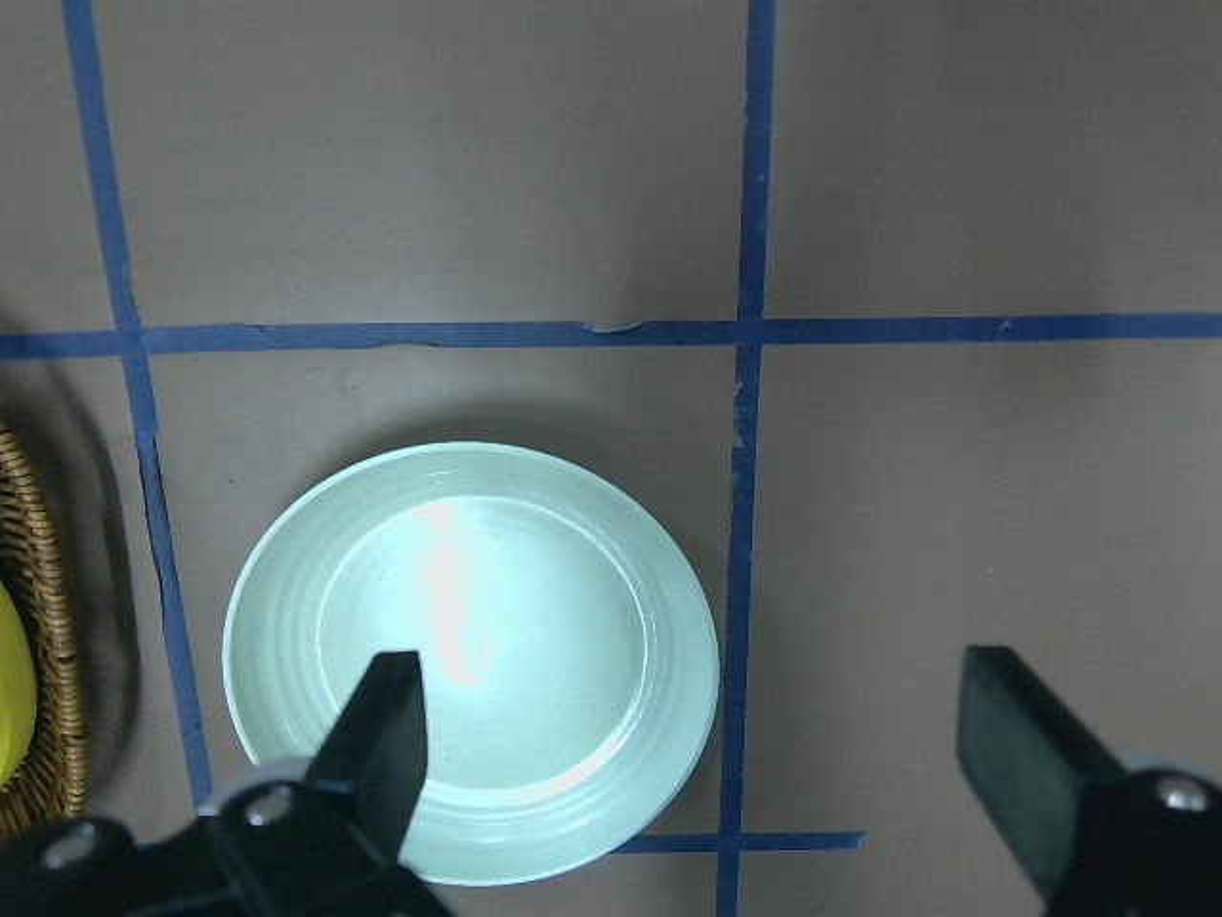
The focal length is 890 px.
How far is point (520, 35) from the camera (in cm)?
31.6
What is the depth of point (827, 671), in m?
0.39
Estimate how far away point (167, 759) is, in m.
0.40
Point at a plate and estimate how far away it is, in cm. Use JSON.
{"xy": [548, 606], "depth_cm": 37.1}
